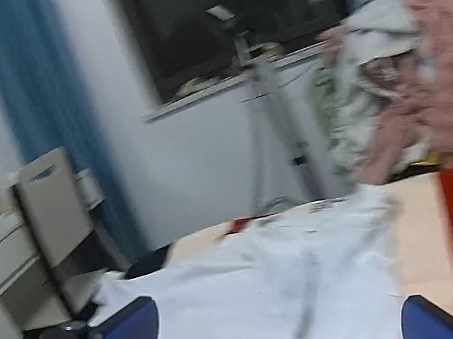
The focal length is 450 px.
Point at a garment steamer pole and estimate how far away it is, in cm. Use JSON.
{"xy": [258, 64], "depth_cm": 148.4}
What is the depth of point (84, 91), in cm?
191.1
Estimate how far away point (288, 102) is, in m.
1.72
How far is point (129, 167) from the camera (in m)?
2.05
